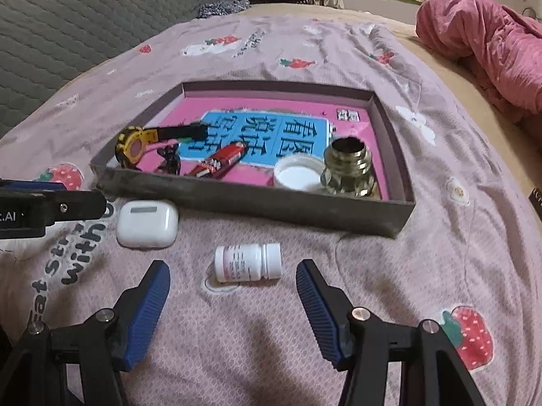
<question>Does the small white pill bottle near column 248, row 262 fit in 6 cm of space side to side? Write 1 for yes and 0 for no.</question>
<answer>1</answer>
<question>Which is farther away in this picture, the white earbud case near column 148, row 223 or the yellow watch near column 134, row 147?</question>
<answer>yellow watch</answer>
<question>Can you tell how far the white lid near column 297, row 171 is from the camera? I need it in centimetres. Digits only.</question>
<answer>22.2</answer>
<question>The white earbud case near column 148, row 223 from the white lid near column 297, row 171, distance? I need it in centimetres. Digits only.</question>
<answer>14.0</answer>
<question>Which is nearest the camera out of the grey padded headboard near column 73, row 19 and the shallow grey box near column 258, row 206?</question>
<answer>shallow grey box</answer>
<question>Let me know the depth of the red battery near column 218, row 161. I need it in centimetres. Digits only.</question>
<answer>22.4</answer>
